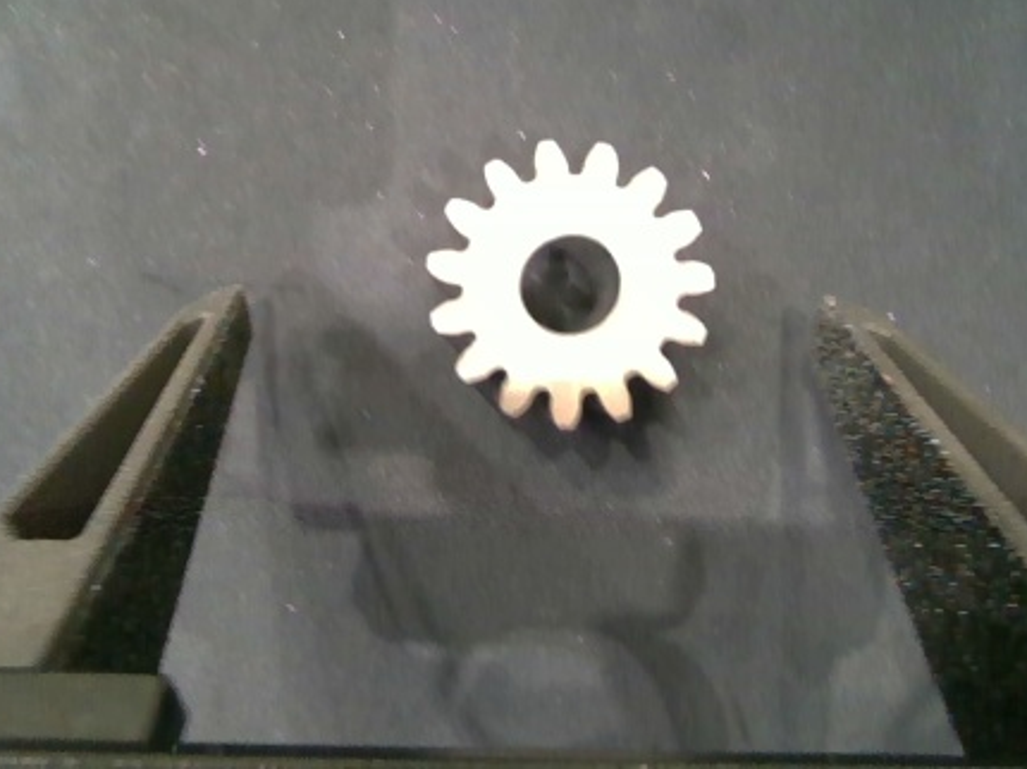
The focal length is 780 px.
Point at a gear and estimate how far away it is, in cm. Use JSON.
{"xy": [564, 206], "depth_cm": 11.7}
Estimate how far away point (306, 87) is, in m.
0.14
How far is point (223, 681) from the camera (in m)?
0.14
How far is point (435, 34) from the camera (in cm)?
13.7
